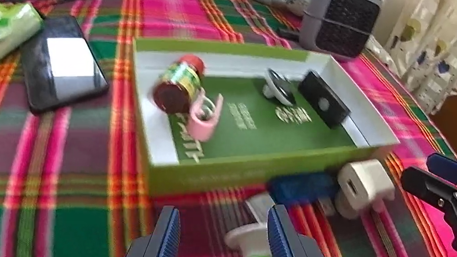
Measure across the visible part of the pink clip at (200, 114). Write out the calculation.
True span ≈ 2.3 cm
Endpoints: (189, 111), (218, 120)
Apparent span = √((218 - 189)² + (120 - 111)²) = 30 px
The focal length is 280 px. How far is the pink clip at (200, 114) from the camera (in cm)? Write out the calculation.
Distance from the camera = focal length × true span / apparent span = 280 × 2.3 / 30 = 21.5 cm
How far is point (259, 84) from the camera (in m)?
0.291
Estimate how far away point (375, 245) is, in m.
0.194
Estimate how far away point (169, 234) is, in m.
0.098
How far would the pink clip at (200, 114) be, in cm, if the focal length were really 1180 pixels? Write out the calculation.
Distance from the camera = focal length × true span / apparent span = 1180 × 2.3 / 30 = 90.5 cm
